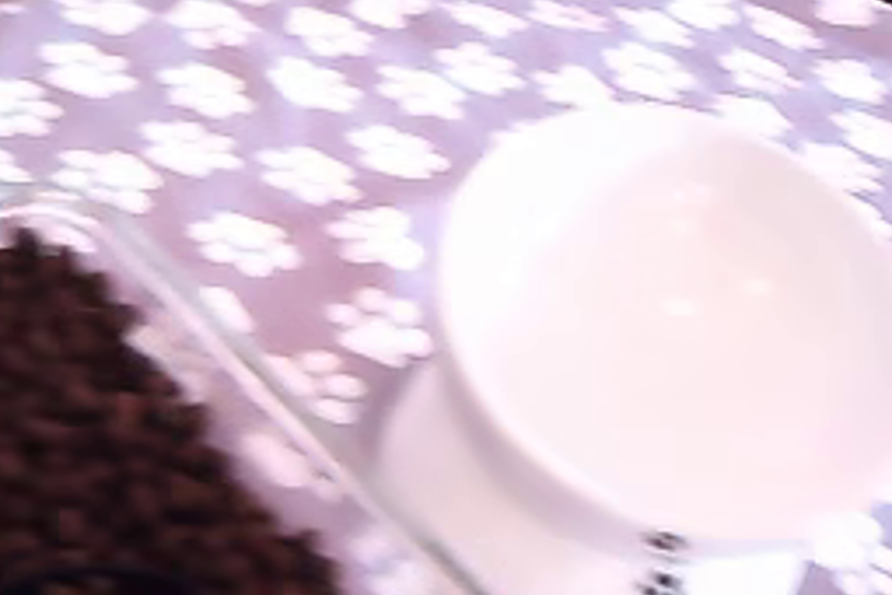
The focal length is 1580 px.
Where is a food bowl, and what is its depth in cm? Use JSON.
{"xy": [676, 379], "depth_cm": 42.5}
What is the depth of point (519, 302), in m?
0.41
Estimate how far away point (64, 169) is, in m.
0.50
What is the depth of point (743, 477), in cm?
39.4
